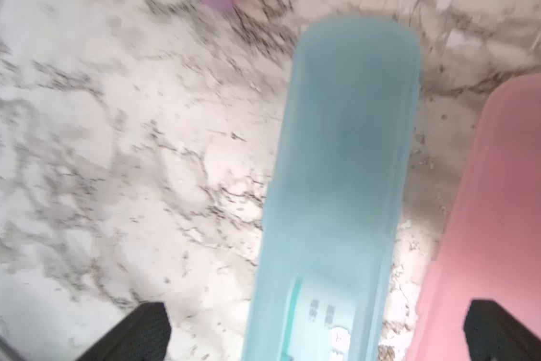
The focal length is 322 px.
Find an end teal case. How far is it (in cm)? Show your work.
Position in the image: (343, 163)
Edge pixels: (263, 212), (395, 234)
Apparent span = √((395 − 263)² + (234 − 212)²) = 134 px
Actual span ≈ 8.3 cm
Distance = focal length × actual span / apparent span = 322 × 8.3 / 134 = 19.9 cm
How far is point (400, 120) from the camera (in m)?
0.186
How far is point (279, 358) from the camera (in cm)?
19.9
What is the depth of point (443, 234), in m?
0.174
